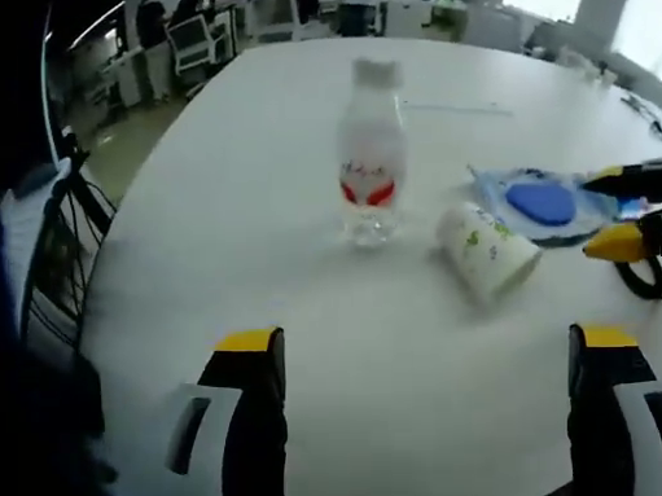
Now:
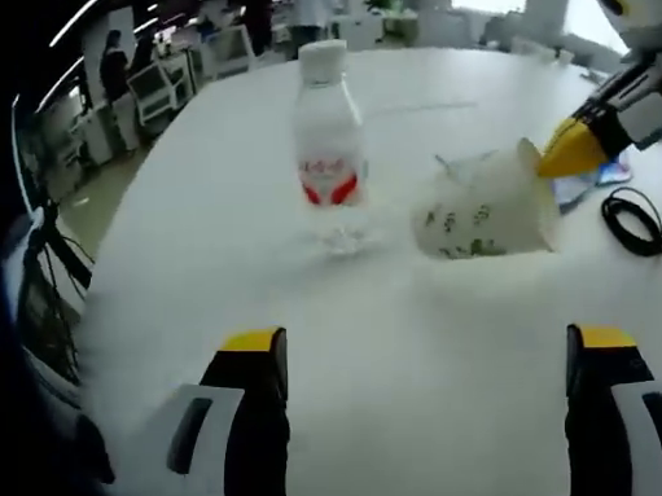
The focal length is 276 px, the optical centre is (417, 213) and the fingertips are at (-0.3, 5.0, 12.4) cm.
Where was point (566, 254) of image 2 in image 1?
[574, 281]
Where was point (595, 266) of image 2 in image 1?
[599, 297]
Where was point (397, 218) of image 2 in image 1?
[424, 220]
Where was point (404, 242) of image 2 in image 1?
[428, 245]
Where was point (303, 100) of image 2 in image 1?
[353, 109]
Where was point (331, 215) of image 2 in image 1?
[363, 212]
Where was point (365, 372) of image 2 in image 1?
[371, 360]
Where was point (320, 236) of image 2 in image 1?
[348, 226]
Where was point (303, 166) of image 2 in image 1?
[345, 166]
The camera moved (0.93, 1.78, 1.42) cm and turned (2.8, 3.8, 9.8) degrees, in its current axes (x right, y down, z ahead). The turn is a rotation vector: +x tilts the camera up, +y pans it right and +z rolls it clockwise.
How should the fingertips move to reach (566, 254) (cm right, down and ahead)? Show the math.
In image 1: (574, 281)
Lens distortion: too large to triangulate
Depth by eye ≈ 26.0 cm
Right of the camera ≈ 15.8 cm
Down from the camera ≈ 4.3 cm
Offset = (right, down, depth) - fingertips = (15.8, 4.3, 26.0) - (-0.3, 5.0, 12.4) = (16.1, -0.7, 13.6) cm
Is that point where the fingertips would close? no
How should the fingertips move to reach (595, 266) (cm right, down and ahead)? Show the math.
In image 1: (599, 297)
Lens distortion: too large to triangulate
Depth by eye ≈ 24.9 cm
Right of the camera ≈ 19.2 cm
Down from the camera ≈ 5.7 cm
Offset = (right, down, depth) - fingertips = (19.2, 5.7, 24.9) - (-0.3, 5.0, 12.4) = (19.5, 0.7, 12.5) cm
Is that point where the fingertips would close? no
